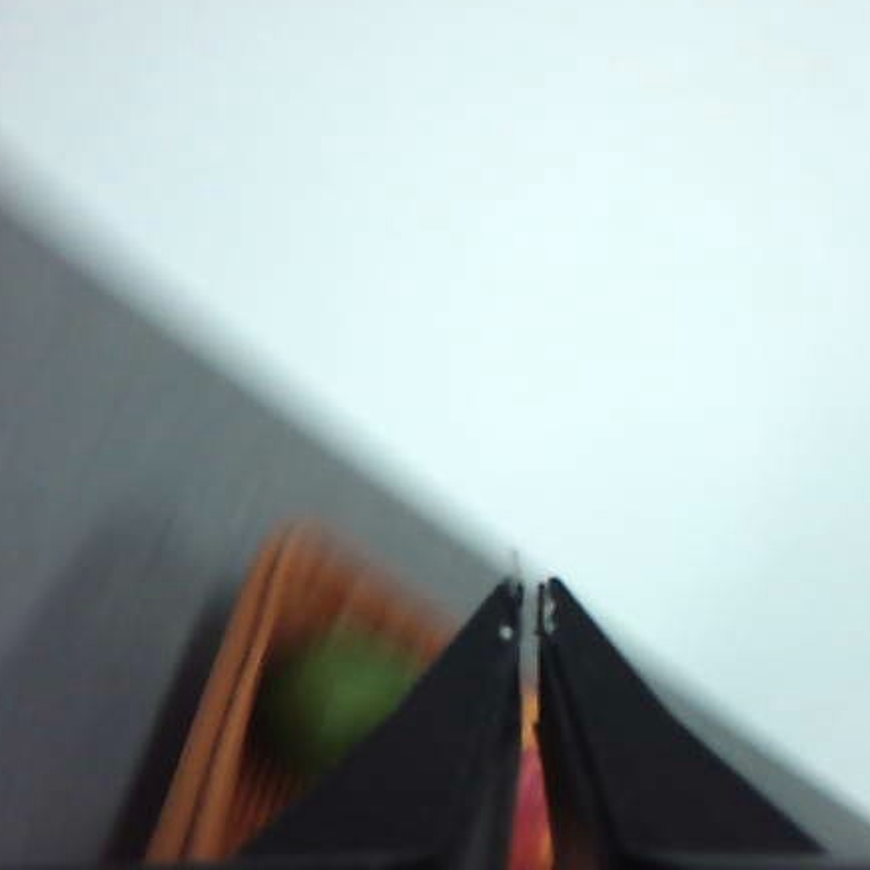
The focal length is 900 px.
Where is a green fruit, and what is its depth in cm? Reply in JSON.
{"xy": [328, 691], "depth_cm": 34.5}
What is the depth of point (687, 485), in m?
0.799
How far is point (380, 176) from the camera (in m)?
0.689
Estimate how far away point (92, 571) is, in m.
0.378
